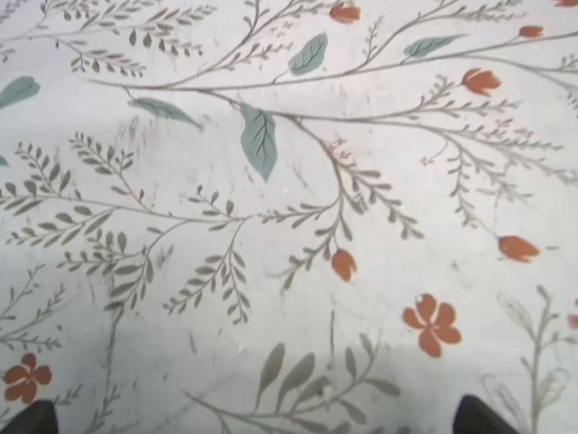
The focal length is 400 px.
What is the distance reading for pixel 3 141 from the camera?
0.169 metres

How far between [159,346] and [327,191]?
3.05 inches

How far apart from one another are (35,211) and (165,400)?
0.089 meters

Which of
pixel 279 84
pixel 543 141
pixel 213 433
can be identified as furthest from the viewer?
pixel 279 84

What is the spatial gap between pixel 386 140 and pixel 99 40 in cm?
15.8

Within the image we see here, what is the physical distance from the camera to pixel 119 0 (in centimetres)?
21.9

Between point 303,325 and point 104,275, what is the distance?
7.1cm

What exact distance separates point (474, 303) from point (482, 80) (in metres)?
0.095

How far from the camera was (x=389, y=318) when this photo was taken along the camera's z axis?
0.129m

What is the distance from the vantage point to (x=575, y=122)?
16.4 cm

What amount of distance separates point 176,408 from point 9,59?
0.194 m

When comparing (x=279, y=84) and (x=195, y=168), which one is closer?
(x=195, y=168)

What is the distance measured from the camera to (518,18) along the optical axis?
195 mm

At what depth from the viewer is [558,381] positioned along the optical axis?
120 millimetres

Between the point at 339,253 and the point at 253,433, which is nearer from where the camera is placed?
the point at 253,433

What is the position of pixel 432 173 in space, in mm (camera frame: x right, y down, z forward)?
(53, -16, 154)

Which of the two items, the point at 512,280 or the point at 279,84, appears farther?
the point at 279,84

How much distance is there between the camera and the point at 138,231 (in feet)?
0.477

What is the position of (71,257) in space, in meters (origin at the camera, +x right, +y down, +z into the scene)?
(-0.080, 0.014, 0.141)

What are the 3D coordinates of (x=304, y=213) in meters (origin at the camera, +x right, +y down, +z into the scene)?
(0.005, -0.002, 0.147)

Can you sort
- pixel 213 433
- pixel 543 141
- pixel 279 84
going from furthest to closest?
pixel 279 84, pixel 543 141, pixel 213 433

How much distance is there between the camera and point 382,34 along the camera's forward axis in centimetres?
19.4

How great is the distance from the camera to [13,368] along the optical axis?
123mm
